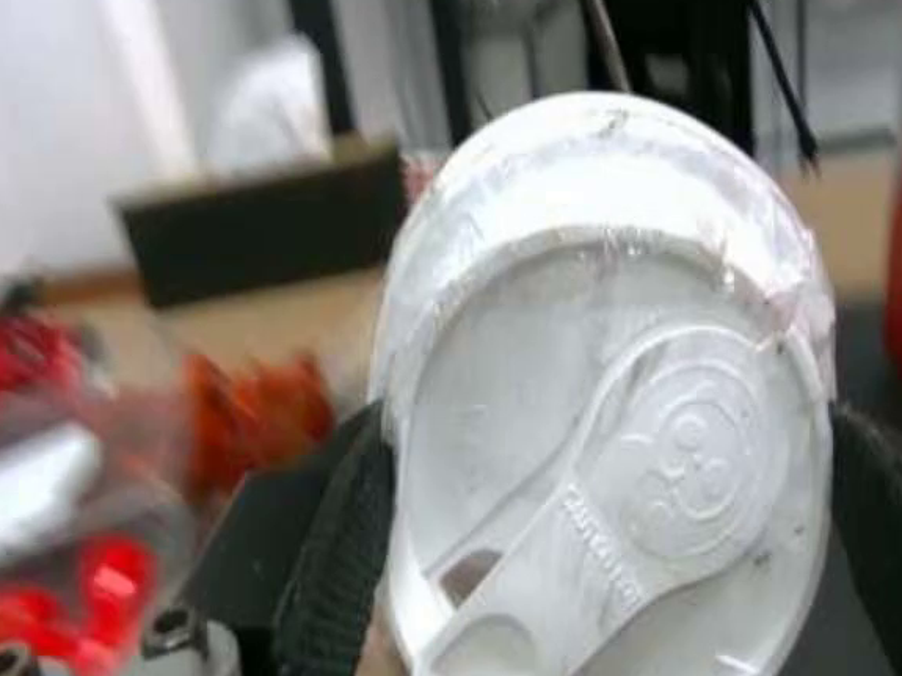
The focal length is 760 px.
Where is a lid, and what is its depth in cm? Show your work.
Location: (609, 479)
Endpoints: (393, 468), (830, 443)
Apparent span = √((830 - 393)² + (468 - 443)²) = 438 px
True span ≈ 6.7 cm
Depth = focal length · true span / apparent span = 760 · 6.7 / 438 = 11.6 cm
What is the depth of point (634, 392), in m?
0.11
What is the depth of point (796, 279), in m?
0.12
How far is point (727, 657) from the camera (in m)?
0.13
